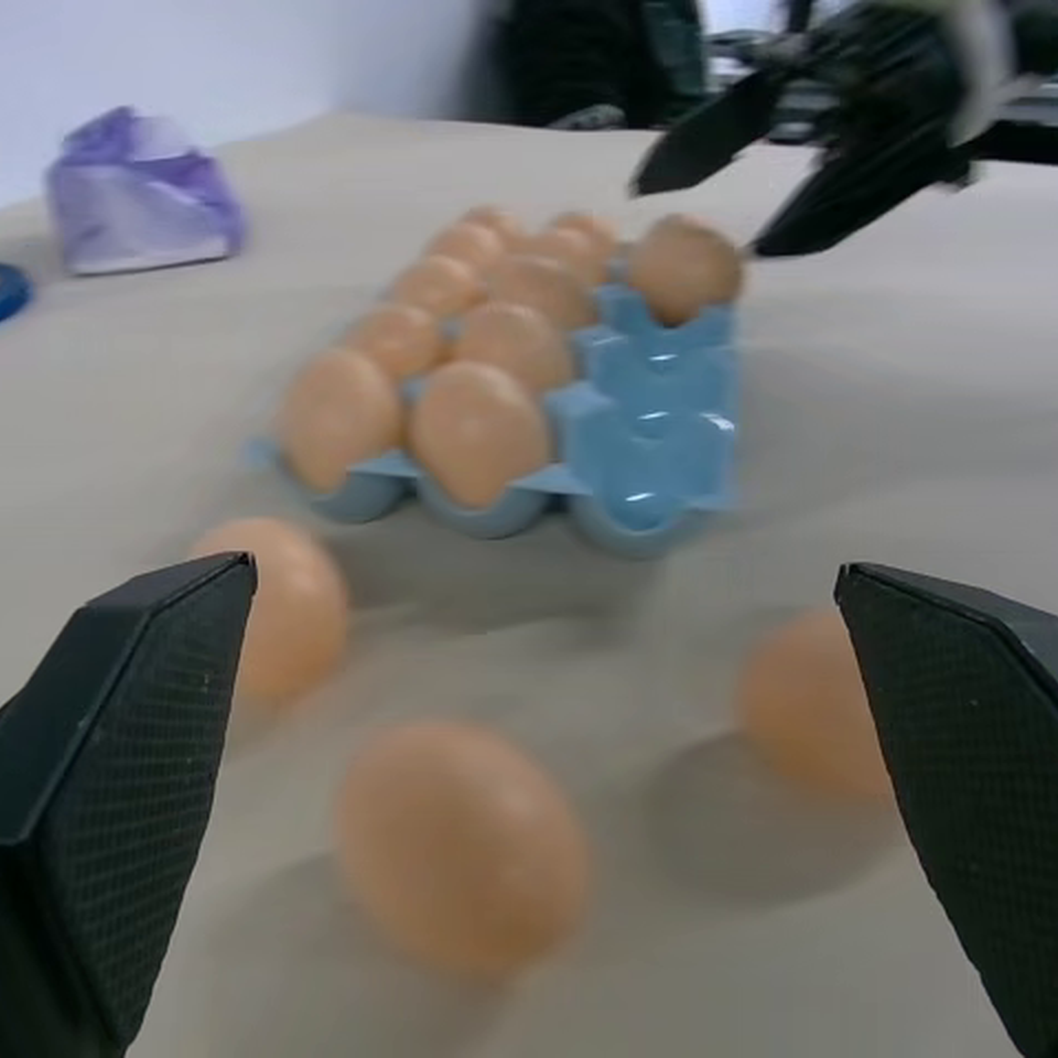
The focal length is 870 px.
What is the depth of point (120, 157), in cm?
48.3
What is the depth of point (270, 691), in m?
0.204
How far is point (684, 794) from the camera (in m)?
0.174
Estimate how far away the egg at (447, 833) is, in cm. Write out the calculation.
Physical size: about 4.6 cm
Endpoints: (372, 739), (546, 956)
Apparent size = sqrt((546 - 372)^2 + (956 - 739)^2) = 278 px
Distance = focal length * physical size / apparent size = 870 * 4.6 / 278 = 14.4 cm
